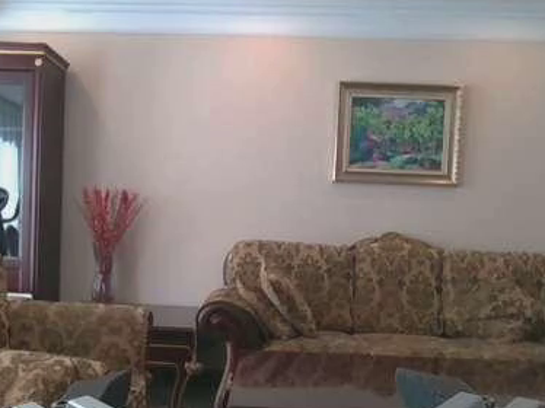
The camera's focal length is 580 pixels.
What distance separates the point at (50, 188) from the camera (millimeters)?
Around 3520 mm.
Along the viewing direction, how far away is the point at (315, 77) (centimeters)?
Around 381.8 cm.
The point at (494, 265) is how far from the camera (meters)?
Around 3.443 m.
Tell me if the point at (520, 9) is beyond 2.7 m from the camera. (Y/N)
Y.
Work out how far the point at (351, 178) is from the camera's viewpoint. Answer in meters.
Around 3.771 m.
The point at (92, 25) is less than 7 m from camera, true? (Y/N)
Y.
